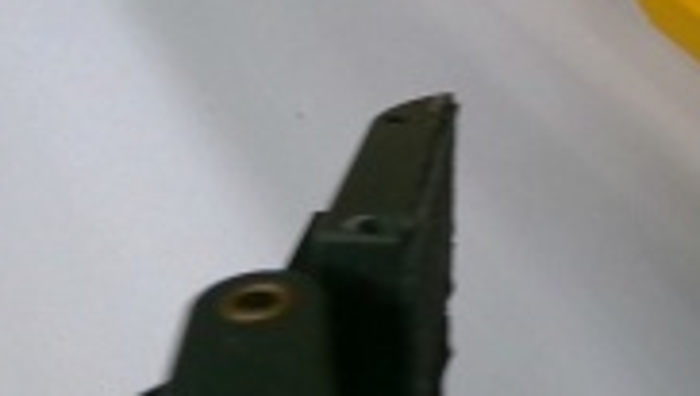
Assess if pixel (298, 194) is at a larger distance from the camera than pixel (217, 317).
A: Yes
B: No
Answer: A: Yes
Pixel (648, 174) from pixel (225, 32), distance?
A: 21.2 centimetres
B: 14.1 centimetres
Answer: B: 14.1 centimetres
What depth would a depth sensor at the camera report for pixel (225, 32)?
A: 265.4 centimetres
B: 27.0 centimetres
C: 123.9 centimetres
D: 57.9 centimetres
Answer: B: 27.0 centimetres
